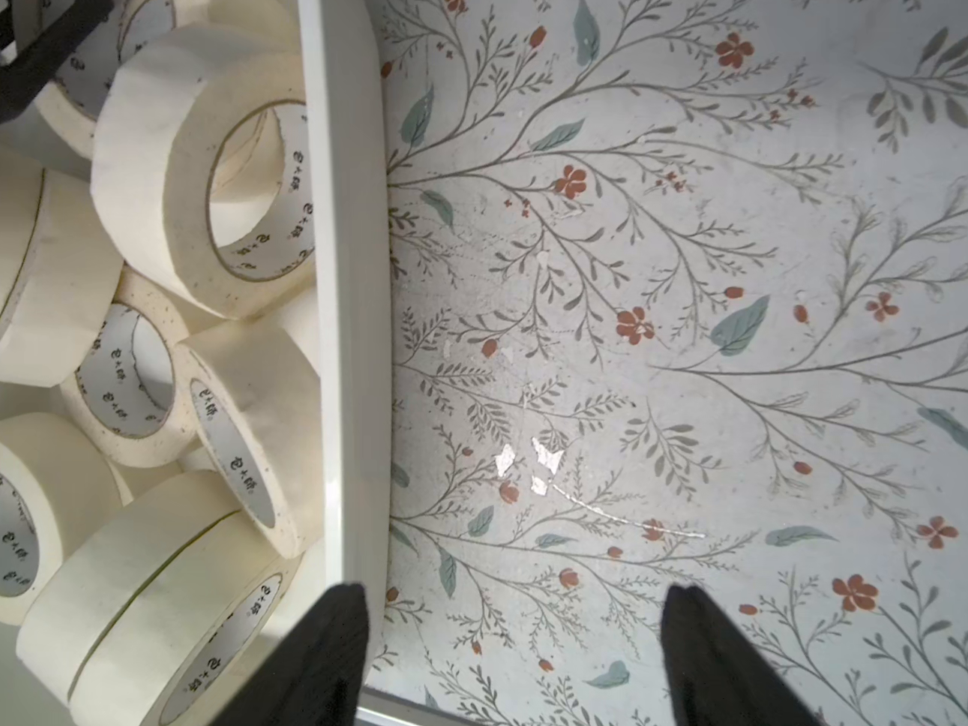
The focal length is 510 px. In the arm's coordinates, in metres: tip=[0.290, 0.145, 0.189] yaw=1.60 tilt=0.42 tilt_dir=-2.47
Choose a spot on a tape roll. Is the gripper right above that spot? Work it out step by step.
Tape roll: at (19, 478)
Going straight down, the gripper lands at: (611, 383)
Gap right in the picture ≈ -0.330 m
Gap up in the picture ≈ -0.057 m
Picture right, in the arm's axes = (cos(yaw), sin(yaw)) = (cos(1.60), sin(1.60)) = (-0.029, 1.000)
Picture up, in the arm's axes = (-sin(yaw), cos(yaw)) = (-1.000, -0.029)
Move = gap right × picture right + gap up × picture up = -0.330 × (-0.029, 1.000) + (-0.057) × (-1.000, -0.029) = (0.067, -0.328) m
Goal = tip + move = (0.290, 0.145) + (0.067, -0.328) = (0.357, -0.183) m
Distance to move = √(0.067² + (-0.328)²) = 0.335 m
Lined up (within 0.02 m)? 0.335 ≥ 0.02, so no
